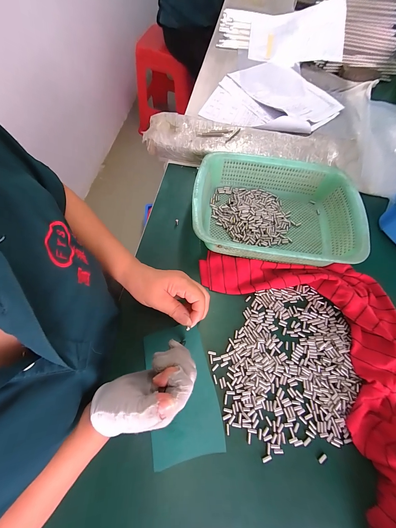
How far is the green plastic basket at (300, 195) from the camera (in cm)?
41.5
